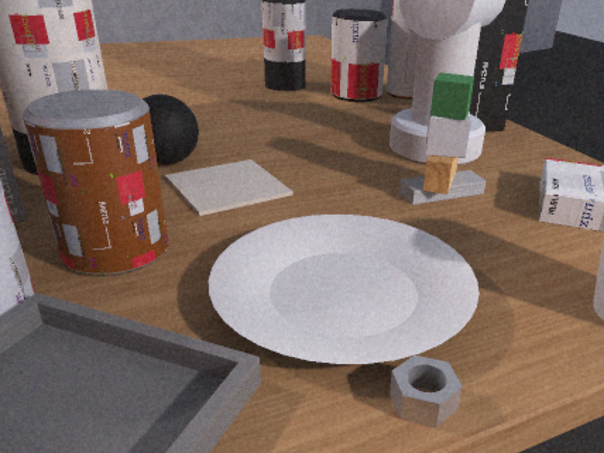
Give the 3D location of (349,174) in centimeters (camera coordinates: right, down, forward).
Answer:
(4.8, -5.2, 56.4)

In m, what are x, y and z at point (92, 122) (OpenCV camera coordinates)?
(-0.123, -0.061, 0.351)

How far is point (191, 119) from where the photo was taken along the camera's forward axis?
1.827 ft

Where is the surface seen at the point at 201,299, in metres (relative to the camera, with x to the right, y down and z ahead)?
(-0.066, 0.049, 0.375)

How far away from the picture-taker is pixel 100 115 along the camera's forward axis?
35.8 cm

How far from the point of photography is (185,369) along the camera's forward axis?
312 millimetres

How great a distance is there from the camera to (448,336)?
31.1 cm

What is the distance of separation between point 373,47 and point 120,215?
0.488 m

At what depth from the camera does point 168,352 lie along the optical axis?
12.35 inches

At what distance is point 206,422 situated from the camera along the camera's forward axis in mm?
258

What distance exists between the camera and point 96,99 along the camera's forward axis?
386 millimetres

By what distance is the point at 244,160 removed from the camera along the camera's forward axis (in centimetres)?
59.4

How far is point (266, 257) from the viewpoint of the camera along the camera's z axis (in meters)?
0.403

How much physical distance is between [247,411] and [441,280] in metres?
0.161
